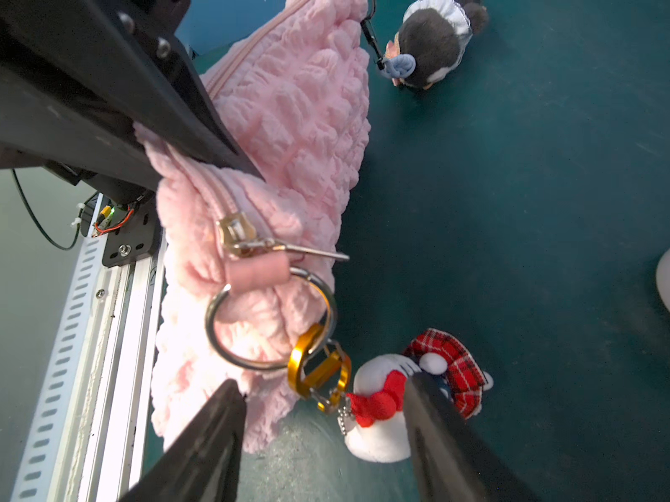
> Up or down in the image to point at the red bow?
down
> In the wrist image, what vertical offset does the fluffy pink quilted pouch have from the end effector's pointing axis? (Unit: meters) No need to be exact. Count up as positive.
0.09
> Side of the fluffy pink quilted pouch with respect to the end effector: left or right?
left
